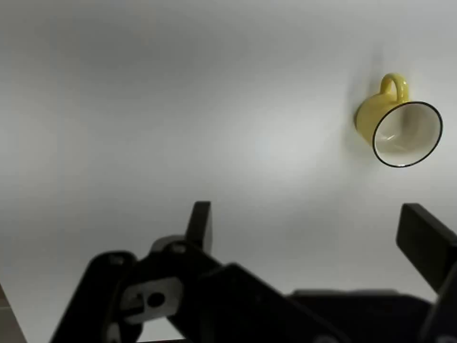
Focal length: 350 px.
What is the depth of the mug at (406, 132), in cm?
50.2
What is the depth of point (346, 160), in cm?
59.0
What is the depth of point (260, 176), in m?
0.59
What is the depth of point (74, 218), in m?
0.61
